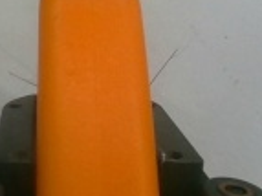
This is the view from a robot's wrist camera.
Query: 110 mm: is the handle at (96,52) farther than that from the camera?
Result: no
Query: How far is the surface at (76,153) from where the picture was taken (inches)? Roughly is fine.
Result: 3 in
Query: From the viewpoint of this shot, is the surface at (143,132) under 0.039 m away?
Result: no
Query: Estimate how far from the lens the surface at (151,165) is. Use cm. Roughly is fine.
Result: 8 cm
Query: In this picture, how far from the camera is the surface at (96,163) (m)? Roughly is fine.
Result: 0.08 m
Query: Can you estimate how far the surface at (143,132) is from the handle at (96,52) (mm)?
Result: 20 mm
